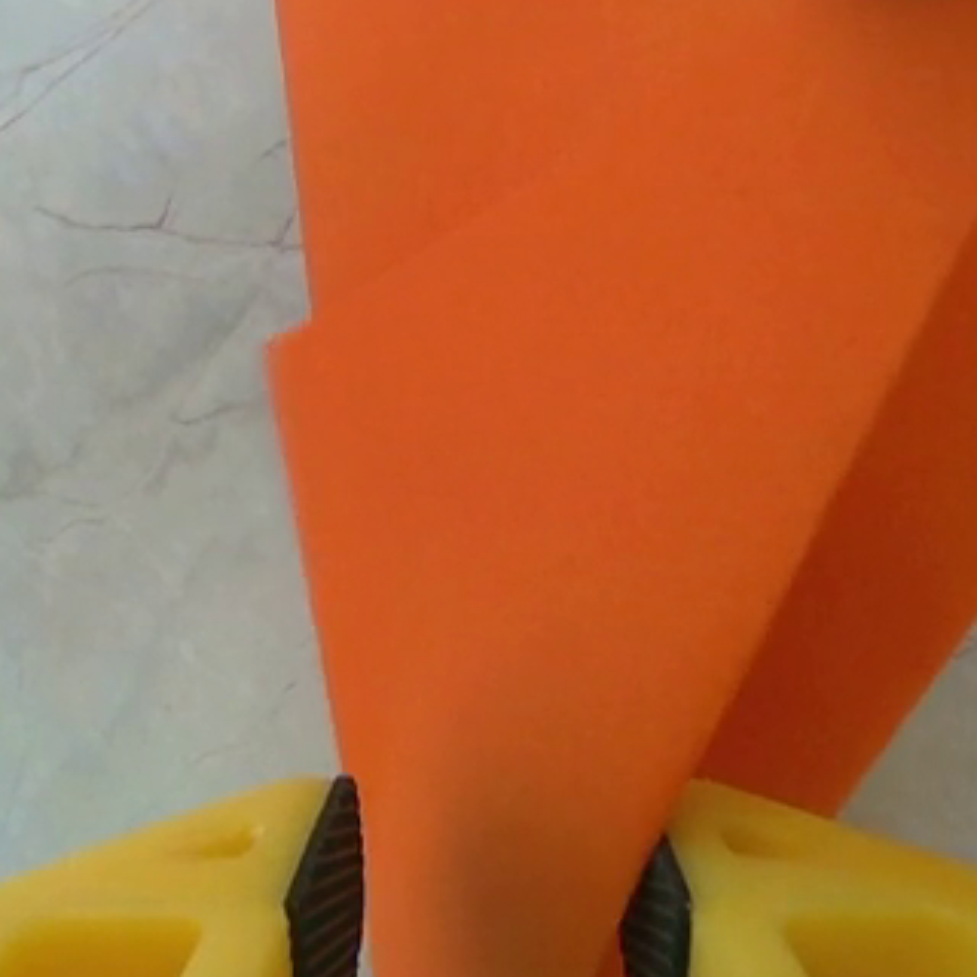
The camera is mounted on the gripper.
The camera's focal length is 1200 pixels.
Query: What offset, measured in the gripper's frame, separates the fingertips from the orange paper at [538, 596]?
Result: 0.4cm right / 2.0cm up / 0.4cm forward.
